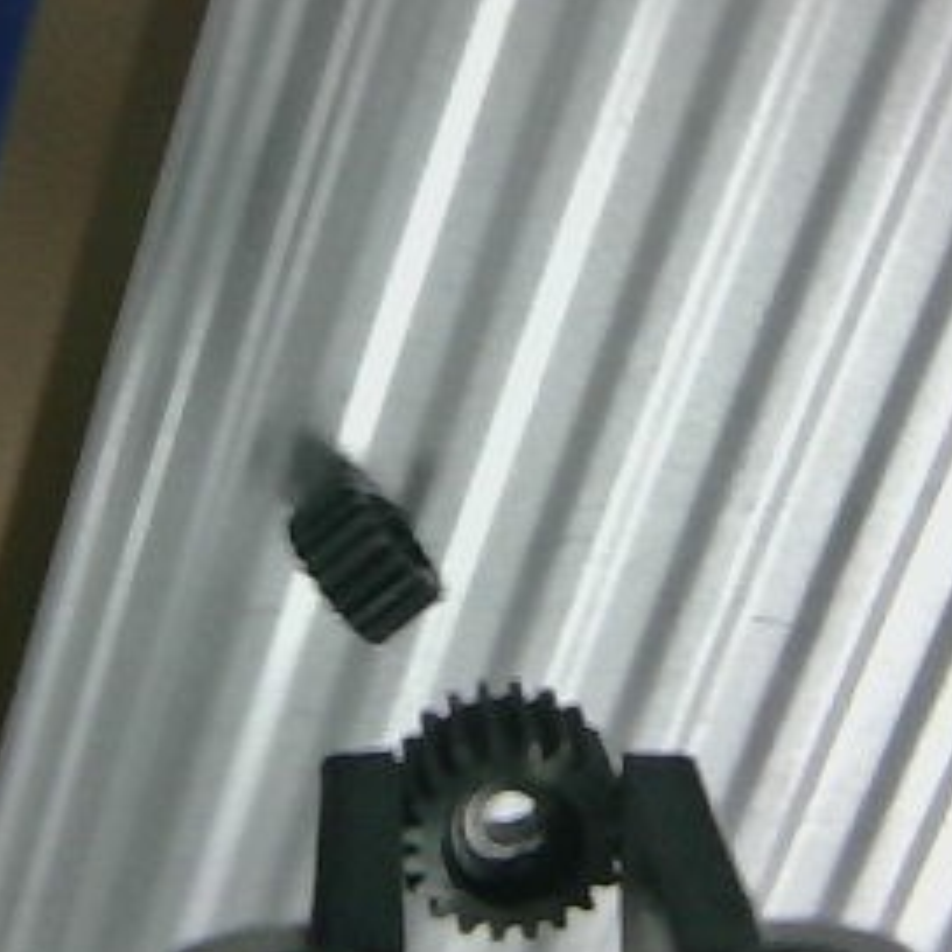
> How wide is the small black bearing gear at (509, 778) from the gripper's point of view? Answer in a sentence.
To grasp the small black bearing gear at (509, 778), the gripper must open about 1.9 cm.
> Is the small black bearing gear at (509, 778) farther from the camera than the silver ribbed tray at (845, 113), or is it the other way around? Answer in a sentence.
Of the small black bearing gear at (509, 778) and the silver ribbed tray at (845, 113), the camera is farther from the silver ribbed tray.
